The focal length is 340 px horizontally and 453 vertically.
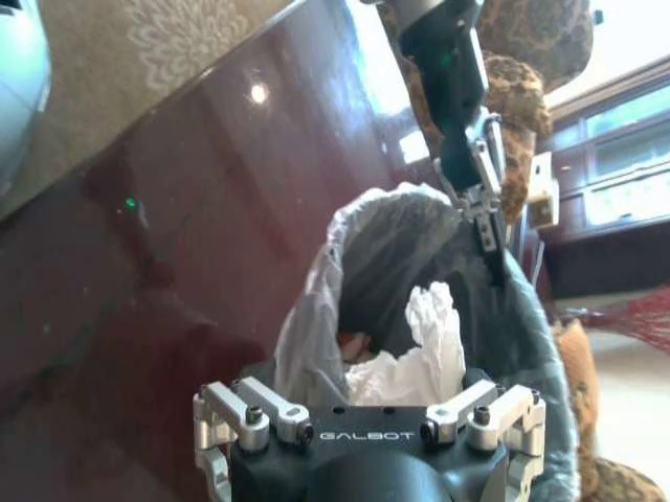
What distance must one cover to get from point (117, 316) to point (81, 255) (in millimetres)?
62

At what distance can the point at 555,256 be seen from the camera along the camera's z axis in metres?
2.48

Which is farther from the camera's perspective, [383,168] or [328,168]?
[383,168]

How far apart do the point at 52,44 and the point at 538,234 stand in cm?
271.8

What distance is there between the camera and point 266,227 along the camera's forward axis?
56.9 centimetres

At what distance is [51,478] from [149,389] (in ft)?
0.34

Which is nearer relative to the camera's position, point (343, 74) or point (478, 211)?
point (478, 211)

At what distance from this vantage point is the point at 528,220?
2.26 metres

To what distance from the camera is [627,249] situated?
223.7cm

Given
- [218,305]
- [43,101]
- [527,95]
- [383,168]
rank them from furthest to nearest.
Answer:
[527,95], [383,168], [43,101], [218,305]

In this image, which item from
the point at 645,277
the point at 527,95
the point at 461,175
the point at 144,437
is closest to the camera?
the point at 461,175

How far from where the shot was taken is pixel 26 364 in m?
0.32

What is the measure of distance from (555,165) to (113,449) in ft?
11.61

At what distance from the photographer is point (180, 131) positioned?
1.540 ft

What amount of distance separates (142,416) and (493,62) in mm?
1757

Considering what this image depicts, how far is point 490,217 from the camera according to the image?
1.011ft

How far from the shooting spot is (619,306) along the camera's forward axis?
2.10m

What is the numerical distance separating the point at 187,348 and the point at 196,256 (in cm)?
9.4

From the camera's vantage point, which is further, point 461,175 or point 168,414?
point 168,414

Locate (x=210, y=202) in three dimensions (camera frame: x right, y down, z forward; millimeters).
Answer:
(-186, -60, 495)

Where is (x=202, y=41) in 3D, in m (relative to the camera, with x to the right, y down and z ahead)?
(-0.442, -0.525, 1.097)

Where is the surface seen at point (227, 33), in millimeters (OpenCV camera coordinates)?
(-386, -581, 1174)

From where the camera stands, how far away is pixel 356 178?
785mm
